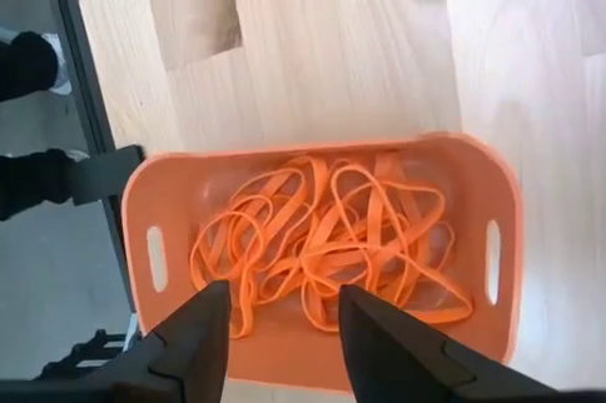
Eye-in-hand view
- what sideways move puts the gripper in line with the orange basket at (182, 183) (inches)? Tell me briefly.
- 1.8 inches to the left to line up with the orange basket at (182, 183).
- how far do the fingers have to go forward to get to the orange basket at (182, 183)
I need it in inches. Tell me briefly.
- 4.1 inches forward.
